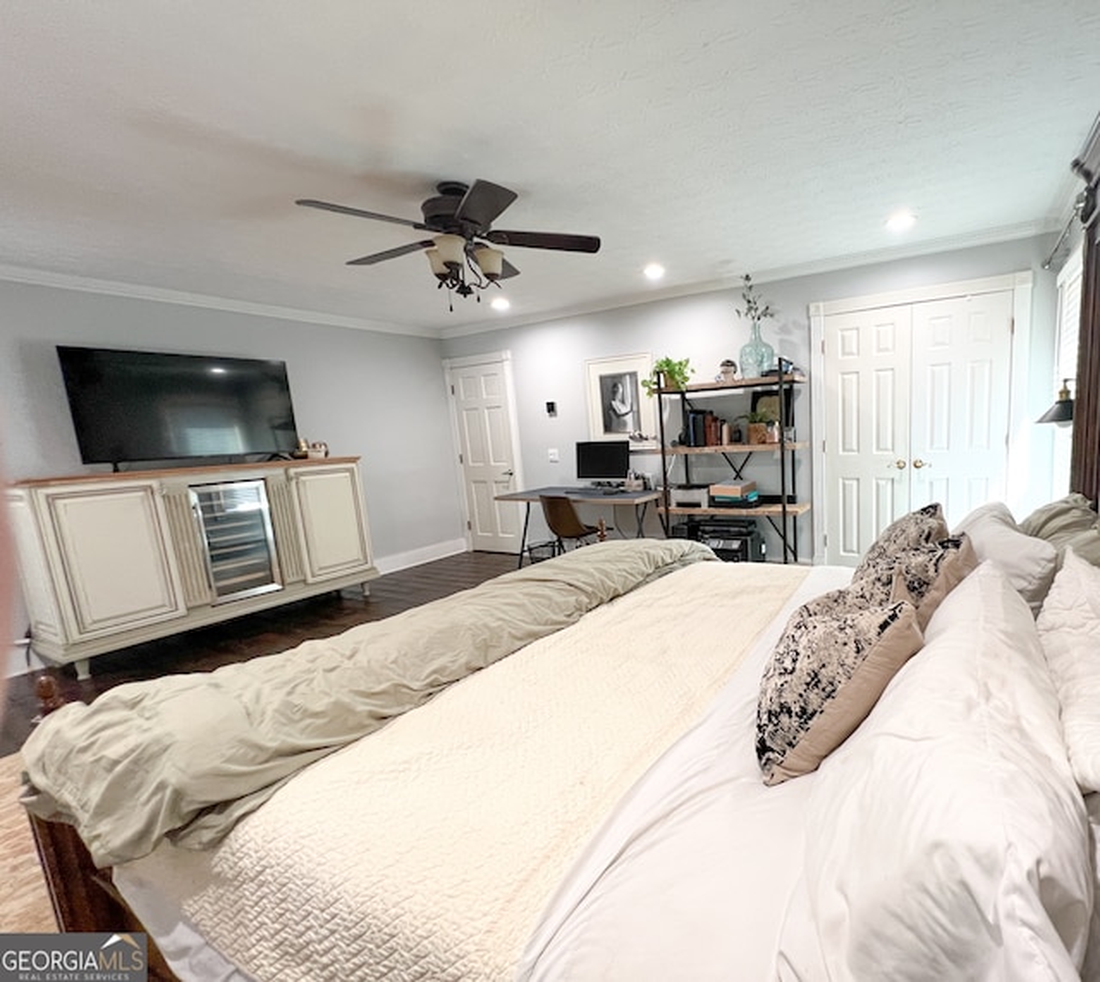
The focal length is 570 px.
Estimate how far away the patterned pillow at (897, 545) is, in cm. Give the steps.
Endpoints: (851, 579), (949, 530)
Actual size ≈ 33.2 cm
Size in the image = √((949 - 851)² + (579 - 530)²) = 110 px
Depth = focal length · actual size / size in the image = 570 · 33.2 / 110 = 172.0 cm
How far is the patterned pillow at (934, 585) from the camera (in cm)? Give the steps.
Endpoints: (968, 537), (912, 605)
Actual size ≈ 21.0 cm
Size in the image = √((968 - 912)² + (605 - 537)²) = 88 px
Depth = focal length · actual size / size in the image = 570 · 21.0 / 88 = 136.0 cm
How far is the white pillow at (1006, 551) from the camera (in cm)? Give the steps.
Endpoints: (972, 511), (1050, 587)
Actual size ≈ 27.1 cm
Size in the image = √((1050 - 972)² + (587 - 511)²) = 109 px
Depth = focal length · actual size / size in the image = 570 · 27.1 / 109 = 141.7 cm
